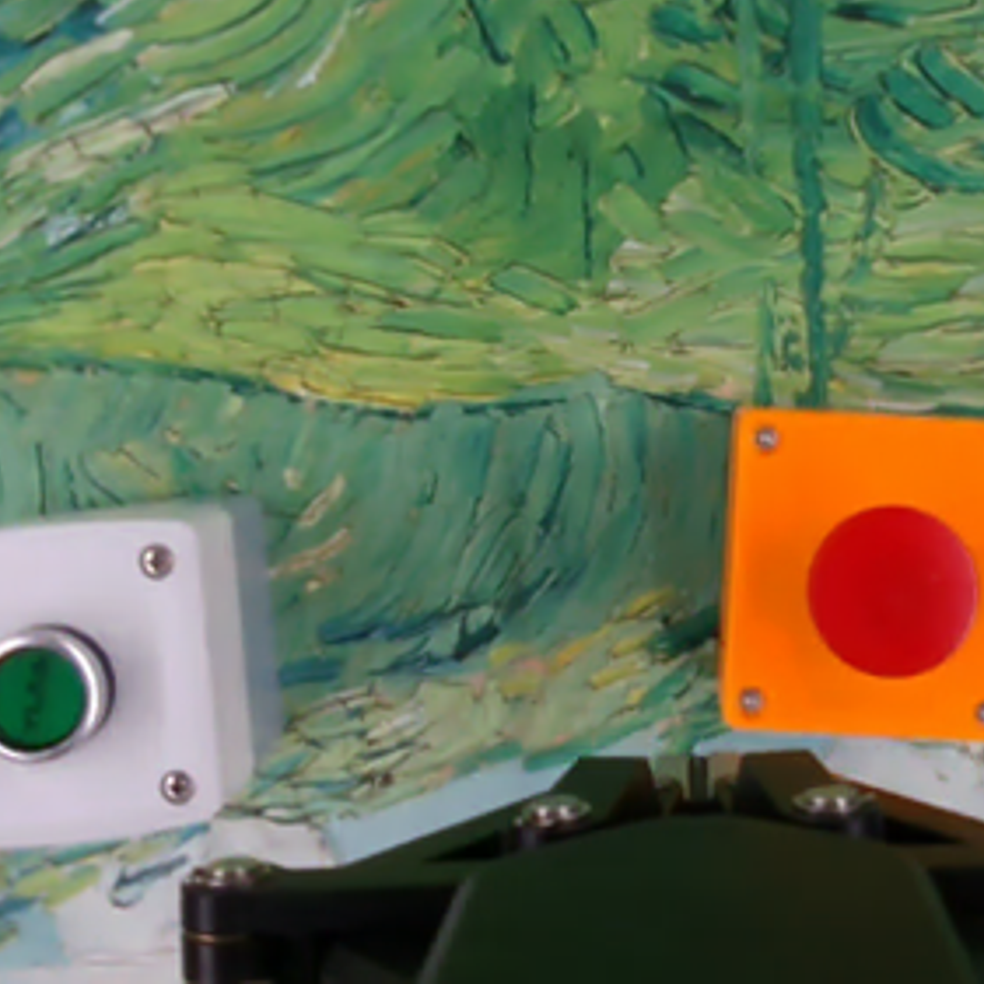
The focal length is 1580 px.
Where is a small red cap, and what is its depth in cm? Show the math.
Location: (894, 569)
Edges: (892, 506), (892, 677)
Size in the image = 677 - 506 = 171 px
Physical size ≈ 4.0 cm
Distance = focal length × physical size / size in the image = 1580 × 4.0 / 171 = 37.0 cm
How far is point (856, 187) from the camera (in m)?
0.448
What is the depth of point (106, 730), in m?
0.368
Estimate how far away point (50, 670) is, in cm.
35.9
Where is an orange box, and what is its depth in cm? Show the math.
Location: (842, 632)
Edges: (865, 733), (885, 419)
Size in the image = √((885 - 865)² + (733 - 419)²) = 315 px
Physical size ≈ 7.7 cm
Distance = focal length × physical size / size in the image = 1580 × 7.7 / 315 = 38.6 cm
